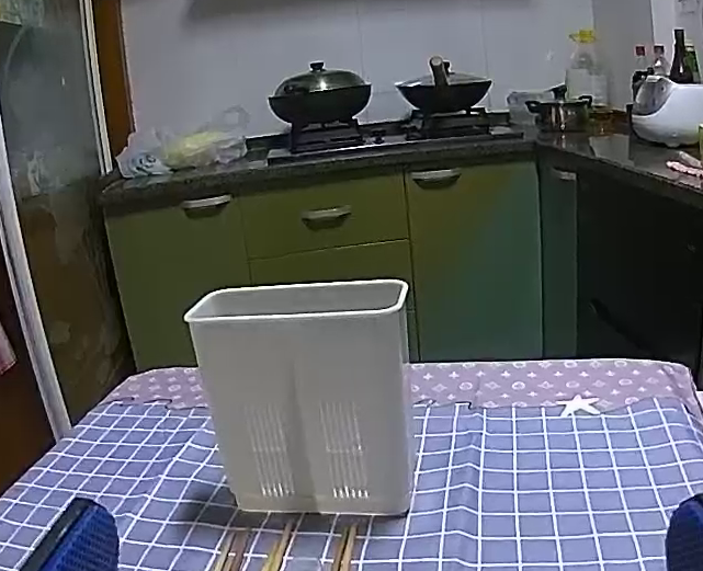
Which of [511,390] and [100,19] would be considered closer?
[511,390]

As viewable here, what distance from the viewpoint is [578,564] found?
0.382 metres

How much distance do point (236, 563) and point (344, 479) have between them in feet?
0.315

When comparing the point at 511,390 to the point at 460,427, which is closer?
the point at 460,427

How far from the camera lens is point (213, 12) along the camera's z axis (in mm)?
2211

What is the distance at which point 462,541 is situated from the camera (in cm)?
42.2

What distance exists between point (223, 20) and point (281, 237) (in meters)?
0.886

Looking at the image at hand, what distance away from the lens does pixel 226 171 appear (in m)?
1.891

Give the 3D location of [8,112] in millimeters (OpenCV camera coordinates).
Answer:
(-767, -393, 1339)

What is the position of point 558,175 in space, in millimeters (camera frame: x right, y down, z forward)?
(549, -297, 1729)

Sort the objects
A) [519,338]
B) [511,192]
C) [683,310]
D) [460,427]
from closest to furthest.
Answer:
[460,427] < [683,310] < [511,192] < [519,338]

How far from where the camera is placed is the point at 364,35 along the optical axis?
89.43 inches

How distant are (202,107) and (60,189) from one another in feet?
2.599

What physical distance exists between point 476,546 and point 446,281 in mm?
1608

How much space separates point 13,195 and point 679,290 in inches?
53.00

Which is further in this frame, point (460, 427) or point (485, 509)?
point (460, 427)

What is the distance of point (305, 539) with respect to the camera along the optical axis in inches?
17.59

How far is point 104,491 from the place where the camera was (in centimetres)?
52.6

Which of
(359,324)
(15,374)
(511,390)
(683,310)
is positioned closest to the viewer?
(359,324)

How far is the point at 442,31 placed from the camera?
228.8 centimetres

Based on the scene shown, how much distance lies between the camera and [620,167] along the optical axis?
4.432 ft

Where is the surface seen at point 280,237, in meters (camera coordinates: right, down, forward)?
(-0.203, -0.138, 1.920)

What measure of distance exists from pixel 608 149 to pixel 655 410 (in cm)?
119.2
